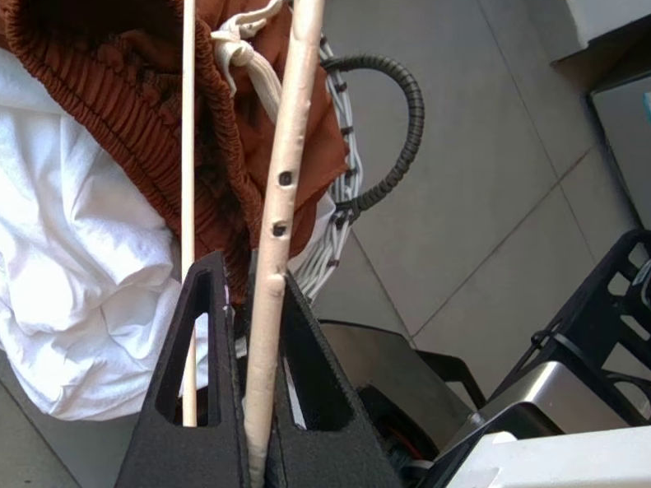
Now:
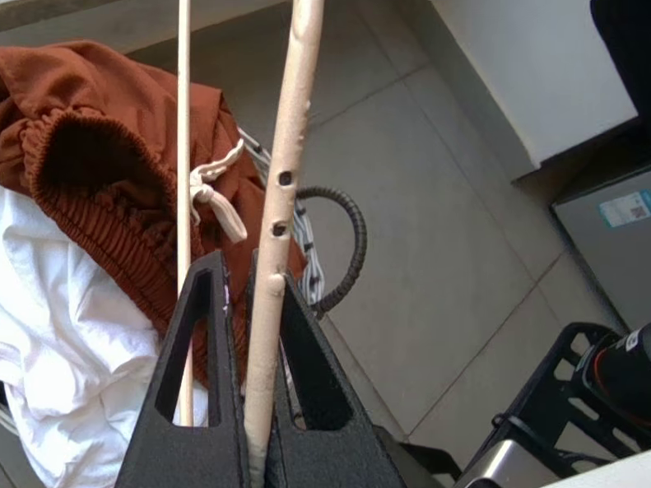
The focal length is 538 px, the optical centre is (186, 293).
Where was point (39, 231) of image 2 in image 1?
[21, 99]
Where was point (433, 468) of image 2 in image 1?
[444, 374]
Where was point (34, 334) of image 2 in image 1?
[19, 234]
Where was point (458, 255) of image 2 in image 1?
[483, 146]
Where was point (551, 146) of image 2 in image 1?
[603, 23]
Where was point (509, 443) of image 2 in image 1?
[554, 365]
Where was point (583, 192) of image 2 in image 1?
[629, 79]
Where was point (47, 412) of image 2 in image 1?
[39, 328]
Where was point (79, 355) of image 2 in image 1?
[76, 260]
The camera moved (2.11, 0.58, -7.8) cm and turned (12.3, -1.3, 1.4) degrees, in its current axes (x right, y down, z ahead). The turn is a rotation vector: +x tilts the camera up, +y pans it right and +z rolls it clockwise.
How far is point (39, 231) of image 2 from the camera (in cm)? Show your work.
Match in image 1: (21, 99)
Lens distortion: small
With the camera's turn undone = (21, 99) rotated by (-12.3, 1.3, -1.4) degrees = (39, 226)
Parallax in y = 226 − 231 = -5 px, too small to triangulate
Depth ≈ 39.0 cm
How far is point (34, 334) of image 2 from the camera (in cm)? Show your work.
Match in image 1: (19, 234)
Lens distortion: small
With the camera's turn undone = (19, 234) rotated by (-12.3, 1.3, -1.4) degrees = (32, 354)
Parallax in y = 354 − 334 = 20 px
Pixels from centre = 354 − 293 = 61 px
Depth = (focal length × move down − pixels from centre × move ahead) ÷ parallax = (538 × 0.58 − 61 × (-7.8)) ÷ 20 = (312.04 − (-475.8)) ÷ 20 = 787.84 ÷ 20 = 39.4 cm
